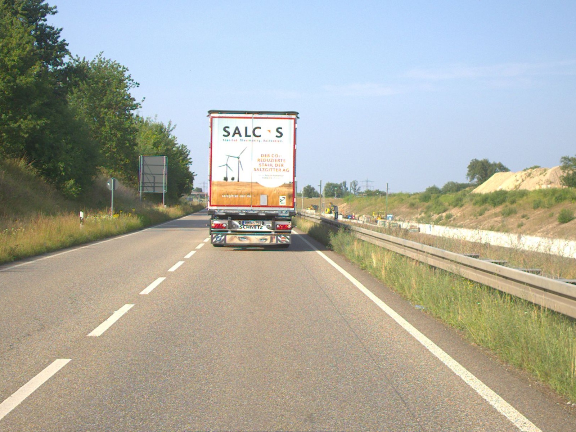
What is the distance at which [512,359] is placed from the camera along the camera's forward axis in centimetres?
1153

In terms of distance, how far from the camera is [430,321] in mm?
15999

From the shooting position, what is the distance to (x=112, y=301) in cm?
1858

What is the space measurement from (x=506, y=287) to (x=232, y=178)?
68.9 ft

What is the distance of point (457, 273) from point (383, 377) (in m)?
7.48

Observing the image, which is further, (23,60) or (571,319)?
(23,60)

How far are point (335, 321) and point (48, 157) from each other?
55.0m

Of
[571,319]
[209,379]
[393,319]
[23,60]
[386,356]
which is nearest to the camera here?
[209,379]

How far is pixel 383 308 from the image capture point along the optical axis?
58.8 feet

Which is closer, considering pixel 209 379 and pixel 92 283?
pixel 209 379

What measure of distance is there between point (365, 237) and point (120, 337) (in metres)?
20.3

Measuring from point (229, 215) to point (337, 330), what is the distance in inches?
795

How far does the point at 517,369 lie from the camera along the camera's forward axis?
11280 mm

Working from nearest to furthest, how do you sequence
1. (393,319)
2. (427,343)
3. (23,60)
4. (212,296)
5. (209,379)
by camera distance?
(209,379), (427,343), (393,319), (212,296), (23,60)

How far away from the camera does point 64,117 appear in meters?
70.6

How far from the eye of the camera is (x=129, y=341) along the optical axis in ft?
43.8

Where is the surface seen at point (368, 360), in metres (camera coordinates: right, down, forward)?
(0.78, 1.40, 11.98)

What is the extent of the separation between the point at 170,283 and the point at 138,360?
35.2 feet

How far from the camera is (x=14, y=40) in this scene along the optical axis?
61389mm

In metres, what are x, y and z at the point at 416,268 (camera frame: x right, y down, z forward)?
(2.19, 0.89, 21.05)

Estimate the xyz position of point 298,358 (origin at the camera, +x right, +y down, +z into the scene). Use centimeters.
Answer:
(11, 139, 1216)

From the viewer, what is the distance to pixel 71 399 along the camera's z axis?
9502 mm
